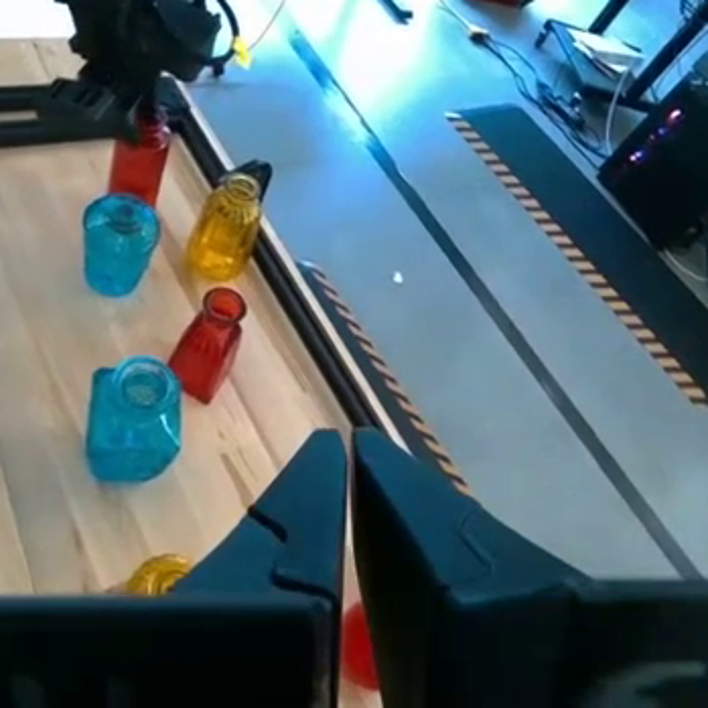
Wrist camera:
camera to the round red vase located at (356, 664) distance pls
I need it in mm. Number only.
509

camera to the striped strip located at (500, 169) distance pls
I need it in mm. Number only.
2640

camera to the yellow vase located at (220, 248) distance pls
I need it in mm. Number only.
666

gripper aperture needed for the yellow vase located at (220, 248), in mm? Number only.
56

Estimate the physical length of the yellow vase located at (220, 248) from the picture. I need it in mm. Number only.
115

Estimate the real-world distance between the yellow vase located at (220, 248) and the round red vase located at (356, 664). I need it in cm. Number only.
39.8

